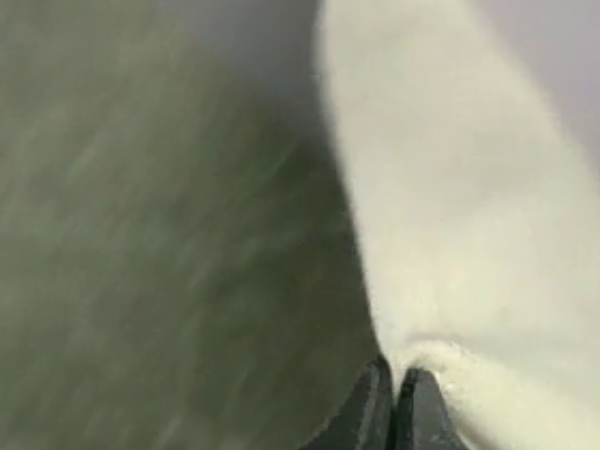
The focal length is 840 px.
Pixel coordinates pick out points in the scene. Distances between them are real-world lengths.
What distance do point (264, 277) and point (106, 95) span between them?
0.15 meters

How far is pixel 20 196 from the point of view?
0.49 meters

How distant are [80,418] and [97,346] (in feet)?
0.14

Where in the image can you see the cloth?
(493, 260)

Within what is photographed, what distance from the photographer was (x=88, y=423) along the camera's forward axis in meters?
0.46

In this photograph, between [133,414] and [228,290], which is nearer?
[133,414]

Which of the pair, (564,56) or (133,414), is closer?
(133,414)

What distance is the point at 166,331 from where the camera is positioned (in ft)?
1.68

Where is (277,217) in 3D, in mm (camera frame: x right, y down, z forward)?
(-14, -5, 600)

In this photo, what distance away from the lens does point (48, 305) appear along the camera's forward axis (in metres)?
0.48

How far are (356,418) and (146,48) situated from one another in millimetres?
504

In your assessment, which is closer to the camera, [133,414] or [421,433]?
[421,433]

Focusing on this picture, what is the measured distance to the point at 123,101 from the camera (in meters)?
0.56

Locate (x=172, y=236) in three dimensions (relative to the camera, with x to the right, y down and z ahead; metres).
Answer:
(-0.077, 0.008, 0.540)

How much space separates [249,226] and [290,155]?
0.247ft

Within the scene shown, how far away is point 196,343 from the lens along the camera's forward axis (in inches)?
20.55

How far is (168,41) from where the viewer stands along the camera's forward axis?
597 mm

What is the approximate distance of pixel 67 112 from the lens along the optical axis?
0.53 meters
